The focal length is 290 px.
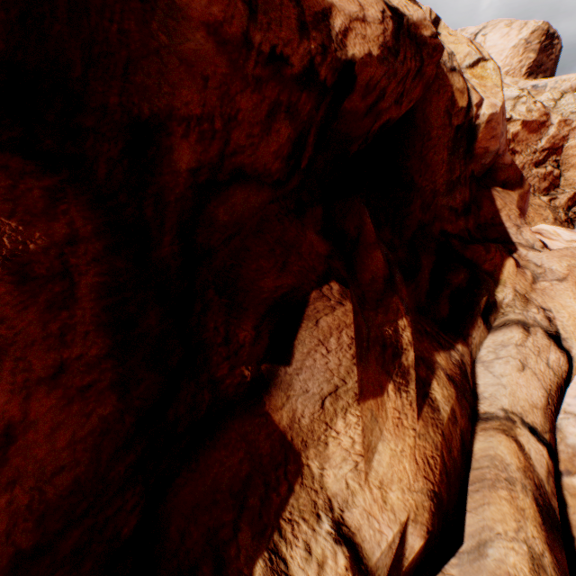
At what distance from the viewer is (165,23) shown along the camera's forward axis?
97.9 inches

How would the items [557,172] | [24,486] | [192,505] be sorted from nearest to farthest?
[24,486]
[192,505]
[557,172]

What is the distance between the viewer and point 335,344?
3.50m

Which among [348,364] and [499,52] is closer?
[348,364]

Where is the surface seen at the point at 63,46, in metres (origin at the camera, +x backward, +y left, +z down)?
(-2.34, 1.83, -1.96)

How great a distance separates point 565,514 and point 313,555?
208 inches

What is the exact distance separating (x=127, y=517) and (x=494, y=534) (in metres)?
4.37

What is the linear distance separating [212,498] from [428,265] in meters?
5.67

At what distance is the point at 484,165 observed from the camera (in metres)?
8.97

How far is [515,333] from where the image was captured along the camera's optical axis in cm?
596

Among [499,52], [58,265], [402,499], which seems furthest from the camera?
[499,52]

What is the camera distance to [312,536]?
2.96m

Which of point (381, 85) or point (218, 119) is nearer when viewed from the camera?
point (218, 119)

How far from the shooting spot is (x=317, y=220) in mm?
4359

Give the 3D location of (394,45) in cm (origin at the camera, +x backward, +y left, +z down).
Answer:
(-427, -158, -360)

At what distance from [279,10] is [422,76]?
3.33 metres

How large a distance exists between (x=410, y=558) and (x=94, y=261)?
180 inches

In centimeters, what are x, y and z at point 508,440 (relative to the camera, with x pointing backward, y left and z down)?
(-454, -347, 240)

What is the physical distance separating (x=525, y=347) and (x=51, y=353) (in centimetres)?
751

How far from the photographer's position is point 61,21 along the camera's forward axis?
2.23 metres

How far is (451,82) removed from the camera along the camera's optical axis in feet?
24.9

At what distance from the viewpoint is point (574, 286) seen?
7059 millimetres

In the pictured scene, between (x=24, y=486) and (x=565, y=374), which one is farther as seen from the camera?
(x=565, y=374)
